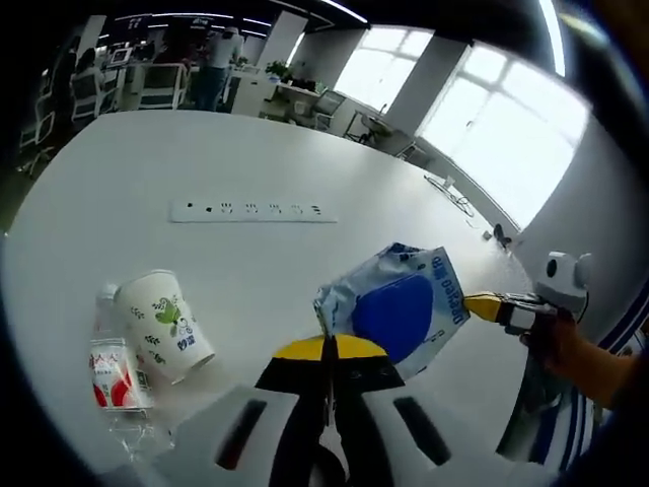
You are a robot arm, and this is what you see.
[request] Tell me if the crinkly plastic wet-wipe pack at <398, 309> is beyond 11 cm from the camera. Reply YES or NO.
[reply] YES
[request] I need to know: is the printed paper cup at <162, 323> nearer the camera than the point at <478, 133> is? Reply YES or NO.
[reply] YES
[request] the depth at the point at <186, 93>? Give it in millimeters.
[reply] About 1593 mm
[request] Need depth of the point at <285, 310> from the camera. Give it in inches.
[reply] About 9.1 in
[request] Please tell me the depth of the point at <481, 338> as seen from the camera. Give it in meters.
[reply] About 0.341 m
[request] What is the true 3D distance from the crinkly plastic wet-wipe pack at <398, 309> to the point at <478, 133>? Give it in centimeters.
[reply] About 253.4 cm
